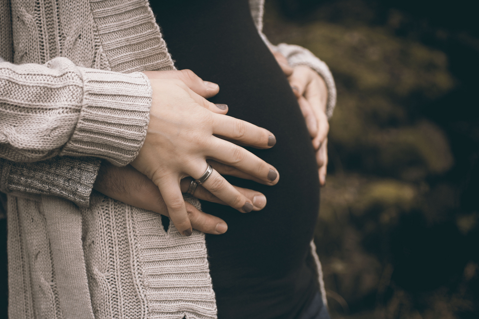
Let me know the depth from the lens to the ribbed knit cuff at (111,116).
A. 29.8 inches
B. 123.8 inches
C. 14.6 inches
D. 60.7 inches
C.
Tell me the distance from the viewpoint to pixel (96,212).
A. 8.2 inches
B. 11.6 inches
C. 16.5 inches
C.
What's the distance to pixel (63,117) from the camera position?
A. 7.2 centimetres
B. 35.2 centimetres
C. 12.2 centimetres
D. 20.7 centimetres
B.
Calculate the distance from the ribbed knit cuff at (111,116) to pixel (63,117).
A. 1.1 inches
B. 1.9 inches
B.
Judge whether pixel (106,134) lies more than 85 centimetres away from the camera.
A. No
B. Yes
A.
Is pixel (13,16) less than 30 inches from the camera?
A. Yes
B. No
A.
